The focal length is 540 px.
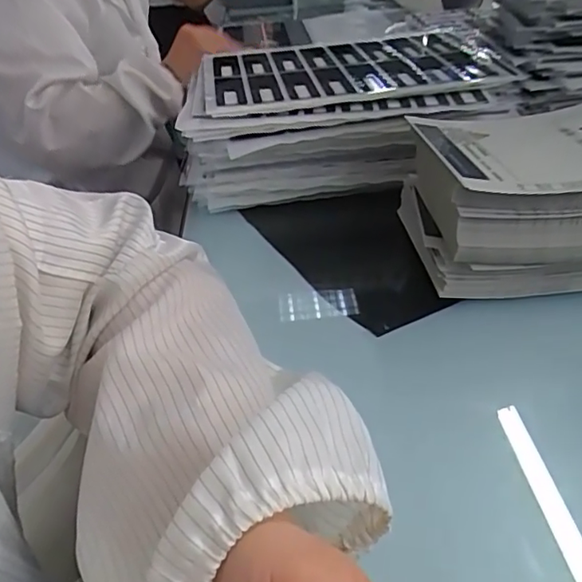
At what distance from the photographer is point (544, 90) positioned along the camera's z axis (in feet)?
1.638

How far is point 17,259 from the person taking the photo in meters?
0.264

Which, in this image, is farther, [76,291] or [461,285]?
[461,285]

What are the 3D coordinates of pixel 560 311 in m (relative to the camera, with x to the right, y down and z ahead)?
(0.197, 0.015, 0.399)

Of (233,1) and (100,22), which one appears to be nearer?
(100,22)

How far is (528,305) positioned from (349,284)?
19.5 cm

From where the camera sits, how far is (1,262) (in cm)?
25.2

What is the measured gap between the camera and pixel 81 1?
0.728 m

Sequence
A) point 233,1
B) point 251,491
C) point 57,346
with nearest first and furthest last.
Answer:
1. point 251,491
2. point 57,346
3. point 233,1

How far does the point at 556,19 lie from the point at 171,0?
1447 mm

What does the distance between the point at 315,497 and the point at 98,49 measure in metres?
0.716

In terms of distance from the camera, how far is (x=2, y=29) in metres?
0.651

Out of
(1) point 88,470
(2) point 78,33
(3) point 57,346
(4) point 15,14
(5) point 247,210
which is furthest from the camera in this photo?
(2) point 78,33

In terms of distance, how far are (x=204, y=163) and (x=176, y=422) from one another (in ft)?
1.031

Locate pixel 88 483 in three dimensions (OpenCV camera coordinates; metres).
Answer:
(-0.096, 0.091, 0.257)

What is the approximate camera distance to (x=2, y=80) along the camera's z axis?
0.712 meters

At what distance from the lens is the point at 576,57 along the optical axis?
49.0 centimetres

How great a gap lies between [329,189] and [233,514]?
1.274 feet

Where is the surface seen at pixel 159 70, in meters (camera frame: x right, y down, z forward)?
(-0.179, -0.300, 0.742)

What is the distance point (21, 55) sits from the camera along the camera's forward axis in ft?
2.143

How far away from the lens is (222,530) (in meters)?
0.186

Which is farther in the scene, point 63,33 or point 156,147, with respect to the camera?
point 156,147

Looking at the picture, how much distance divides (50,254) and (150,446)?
0.389 ft
